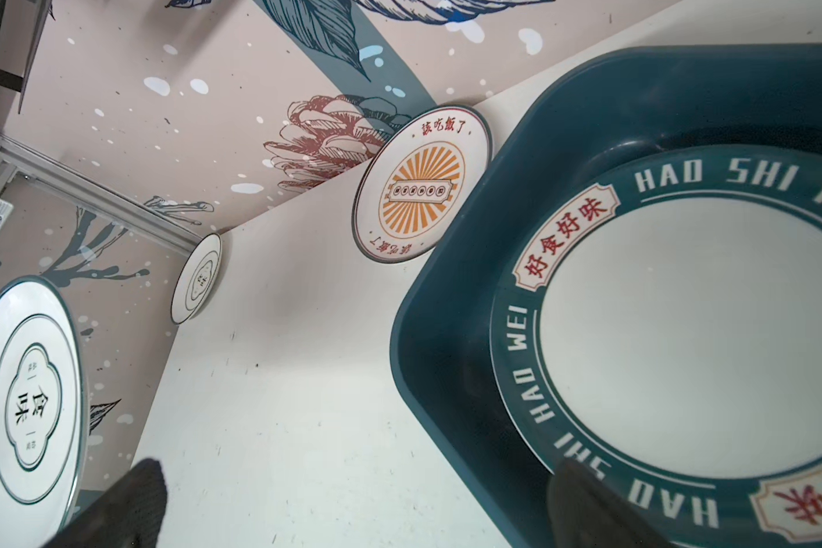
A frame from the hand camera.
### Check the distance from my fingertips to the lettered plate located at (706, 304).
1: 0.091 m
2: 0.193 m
2

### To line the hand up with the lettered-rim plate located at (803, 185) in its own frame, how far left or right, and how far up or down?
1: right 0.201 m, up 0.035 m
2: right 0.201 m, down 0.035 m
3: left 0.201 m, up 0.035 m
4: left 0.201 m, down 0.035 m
1

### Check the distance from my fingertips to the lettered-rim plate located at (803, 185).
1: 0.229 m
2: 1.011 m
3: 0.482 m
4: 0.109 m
1

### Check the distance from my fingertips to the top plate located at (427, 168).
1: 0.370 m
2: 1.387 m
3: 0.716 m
1

